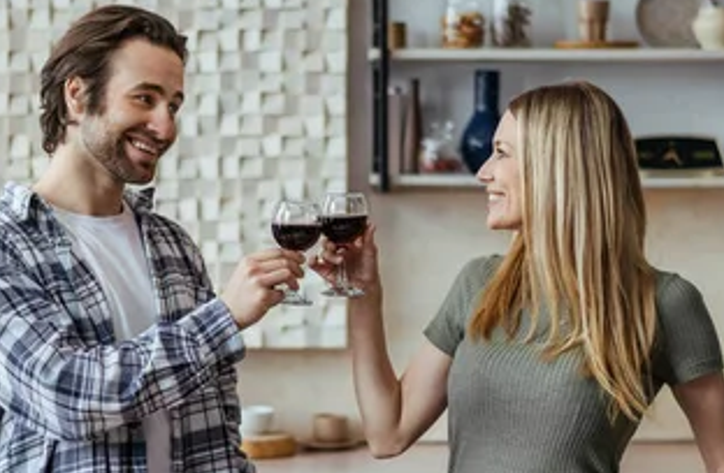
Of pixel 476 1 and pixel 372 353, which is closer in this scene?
pixel 372 353

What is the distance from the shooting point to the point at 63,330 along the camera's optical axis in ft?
8.35

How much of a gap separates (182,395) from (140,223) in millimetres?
441

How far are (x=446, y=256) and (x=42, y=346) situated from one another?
7.55 ft

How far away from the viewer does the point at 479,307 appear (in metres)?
2.76

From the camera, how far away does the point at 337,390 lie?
4676 mm

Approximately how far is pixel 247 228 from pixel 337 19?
0.59 meters

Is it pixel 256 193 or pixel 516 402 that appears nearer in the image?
pixel 516 402

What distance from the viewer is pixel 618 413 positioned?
268cm

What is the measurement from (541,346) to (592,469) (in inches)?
7.8

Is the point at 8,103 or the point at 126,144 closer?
the point at 126,144

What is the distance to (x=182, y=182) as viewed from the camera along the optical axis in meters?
4.60

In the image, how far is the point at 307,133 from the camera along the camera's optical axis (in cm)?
459

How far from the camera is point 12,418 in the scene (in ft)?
8.58

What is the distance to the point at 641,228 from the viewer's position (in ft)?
9.10

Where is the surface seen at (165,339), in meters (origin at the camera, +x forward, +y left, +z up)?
(2.46, 0.27, -0.14)

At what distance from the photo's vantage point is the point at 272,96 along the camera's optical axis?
458 cm

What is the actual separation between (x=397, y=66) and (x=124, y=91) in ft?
6.49

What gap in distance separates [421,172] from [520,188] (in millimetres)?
1755

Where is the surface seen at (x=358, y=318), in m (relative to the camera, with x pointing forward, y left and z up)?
(2.80, 0.01, -0.13)

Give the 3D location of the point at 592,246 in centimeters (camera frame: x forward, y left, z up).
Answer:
(270, -35, -2)
